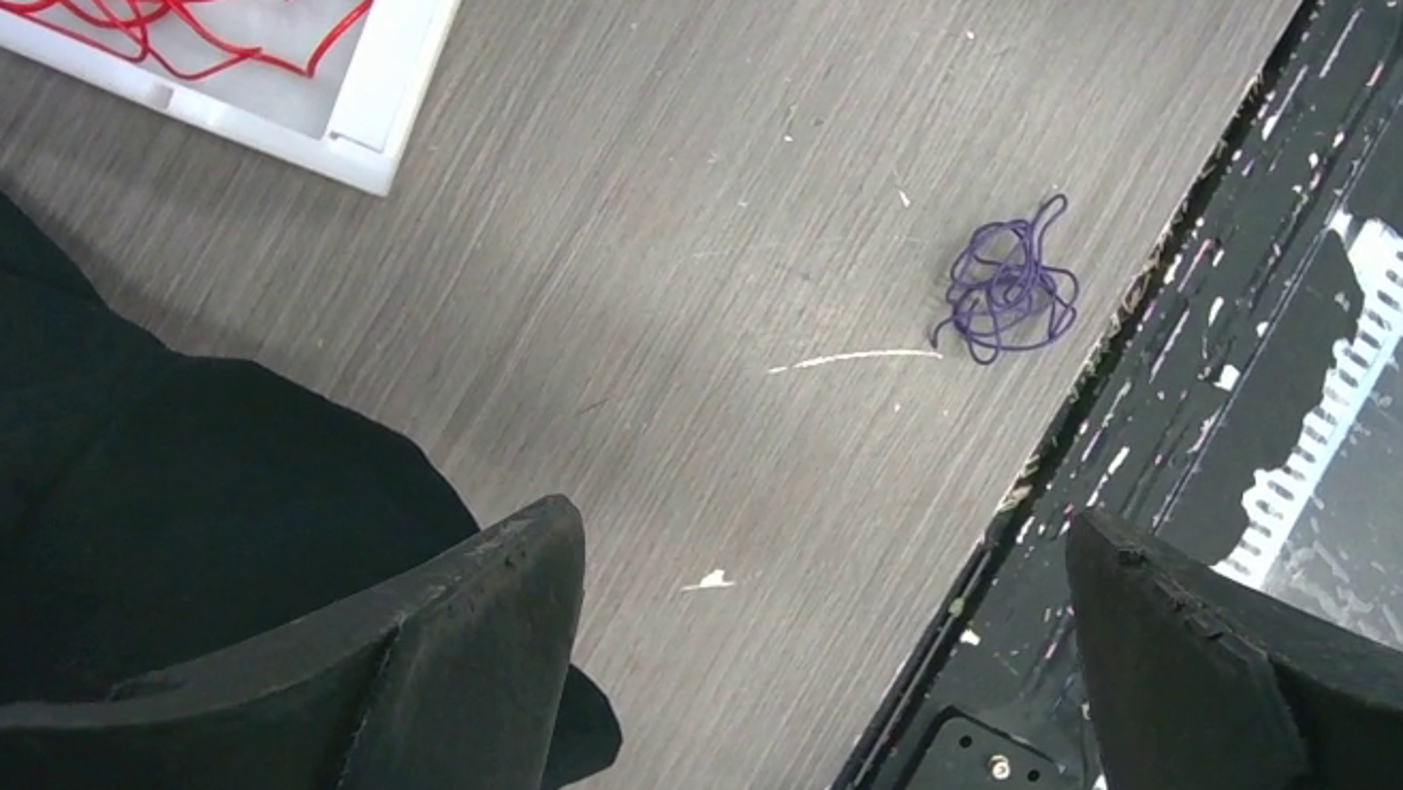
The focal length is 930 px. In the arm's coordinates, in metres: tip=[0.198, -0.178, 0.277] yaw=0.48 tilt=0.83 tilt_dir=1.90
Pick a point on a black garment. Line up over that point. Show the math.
Black garment: at (154, 483)
Spot straight below the gripper: (732, 411)
Error right in the picture: about -0.153 m
Error up in the picture: about -0.007 m
Picture right, in the arm's axes = (cos(yaw), sin(yaw)) = (cos(0.48), sin(0.48)) = (0.887, 0.462)
Picture up, in the arm's axes = (-sin(yaw), cos(yaw)) = (-0.462, 0.887)
Move = error right * picture right + error up * picture up = -0.153 * (0.887, 0.462) + (-0.007) * (-0.462, 0.887) = (-0.132, -0.077) m
Goal = tip + move = (0.198, -0.178) + (-0.132, -0.077) = (0.066, -0.255) m
Length of the move = sqrt((-0.132)^2 + (-0.077)^2) = 0.153 m
Lined up to begin with (within 0.02 m)? 0.153 >= 0.02, so no
